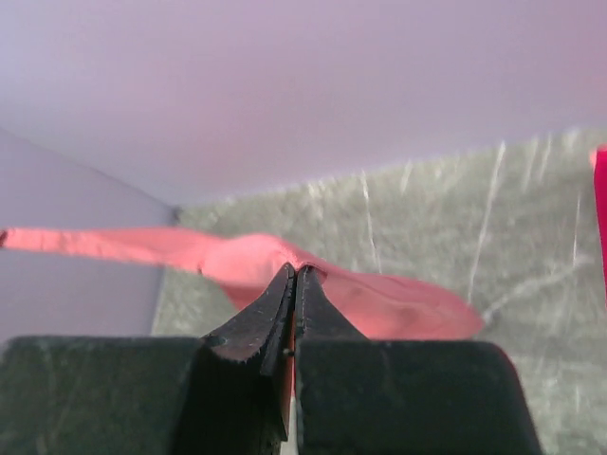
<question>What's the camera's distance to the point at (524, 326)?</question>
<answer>489mm from the camera.</answer>
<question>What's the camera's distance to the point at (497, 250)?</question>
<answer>539mm from the camera.</answer>
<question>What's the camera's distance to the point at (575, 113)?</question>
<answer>512mm from the camera.</answer>
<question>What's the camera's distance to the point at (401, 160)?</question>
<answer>676mm from the camera.</answer>
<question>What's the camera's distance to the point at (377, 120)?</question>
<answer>576mm from the camera.</answer>
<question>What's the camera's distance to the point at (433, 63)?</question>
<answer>458mm from the camera.</answer>
